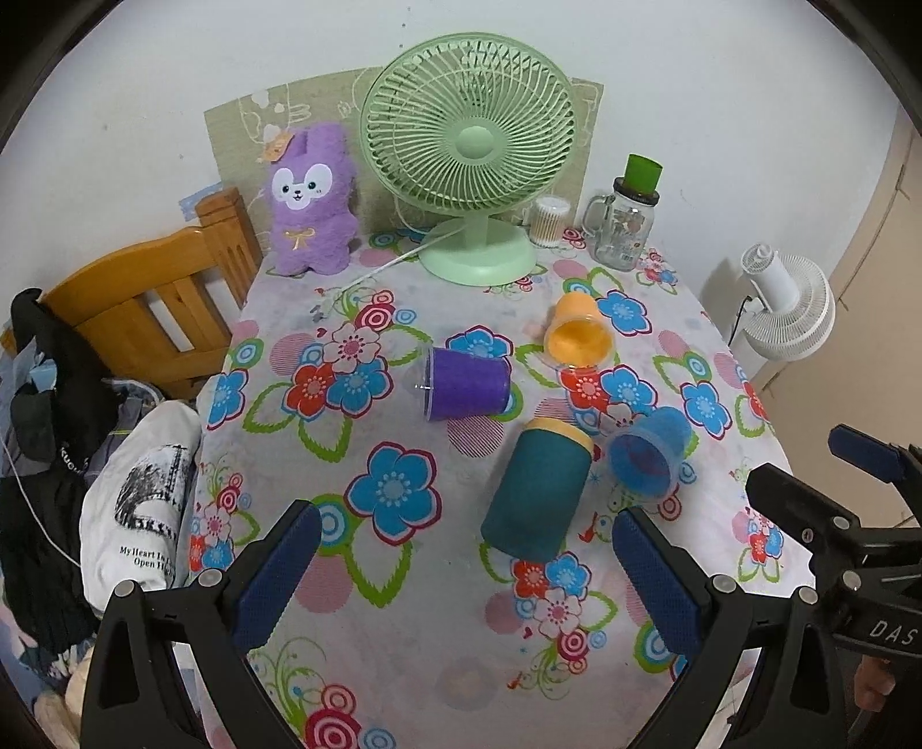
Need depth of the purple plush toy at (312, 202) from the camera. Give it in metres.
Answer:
0.389
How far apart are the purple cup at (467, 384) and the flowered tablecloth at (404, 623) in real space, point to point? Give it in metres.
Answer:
0.210
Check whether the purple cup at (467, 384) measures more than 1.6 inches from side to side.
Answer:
yes
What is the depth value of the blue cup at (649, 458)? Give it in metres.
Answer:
0.317
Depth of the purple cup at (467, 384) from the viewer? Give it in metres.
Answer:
0.305
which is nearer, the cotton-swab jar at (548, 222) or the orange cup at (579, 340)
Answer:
orange cup
